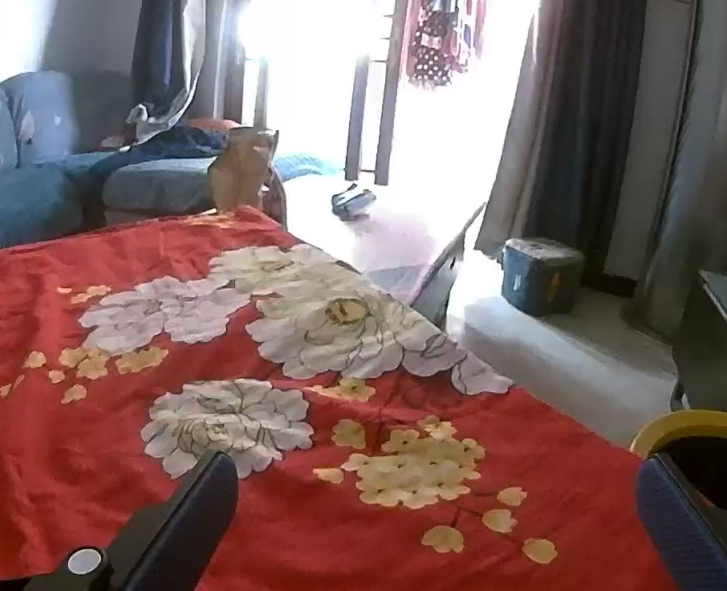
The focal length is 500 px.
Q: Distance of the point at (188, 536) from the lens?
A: 8.3 centimeters.
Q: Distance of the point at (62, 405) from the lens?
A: 28.3 centimeters.
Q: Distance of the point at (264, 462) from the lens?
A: 25.7 centimeters.
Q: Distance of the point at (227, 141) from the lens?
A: 102.9 centimeters.
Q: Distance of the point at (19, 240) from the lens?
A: 156.7 centimeters.
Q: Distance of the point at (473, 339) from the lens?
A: 161.4 centimeters.
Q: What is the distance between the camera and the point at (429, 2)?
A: 245.3 centimeters.
